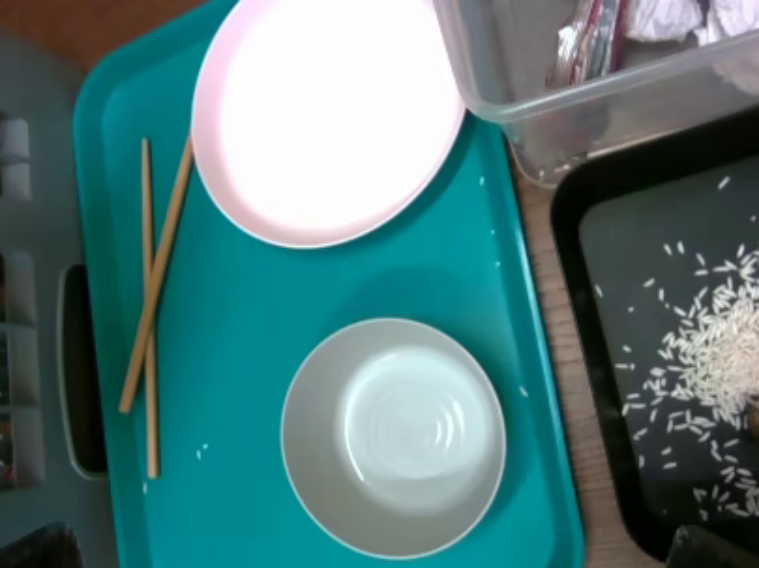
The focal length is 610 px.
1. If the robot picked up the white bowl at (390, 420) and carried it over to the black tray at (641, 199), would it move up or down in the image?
up
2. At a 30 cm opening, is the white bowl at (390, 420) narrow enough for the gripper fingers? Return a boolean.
true
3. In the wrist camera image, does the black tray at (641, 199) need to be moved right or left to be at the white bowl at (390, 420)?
left
